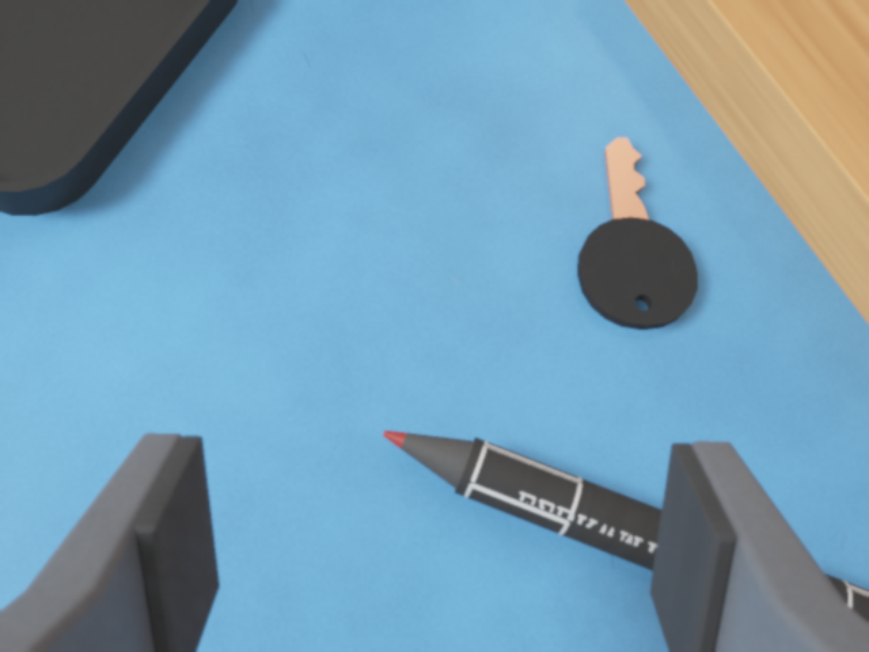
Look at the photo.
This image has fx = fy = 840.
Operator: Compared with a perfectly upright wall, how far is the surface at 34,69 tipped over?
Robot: Approx. 90°.
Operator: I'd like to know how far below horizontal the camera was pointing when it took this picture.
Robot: Approx. 67°.
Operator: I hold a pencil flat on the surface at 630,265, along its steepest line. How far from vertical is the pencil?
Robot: Approx. 90°.
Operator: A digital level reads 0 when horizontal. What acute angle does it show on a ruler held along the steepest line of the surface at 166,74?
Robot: Approx. 90°.
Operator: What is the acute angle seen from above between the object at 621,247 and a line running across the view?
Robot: Approx. 71°.
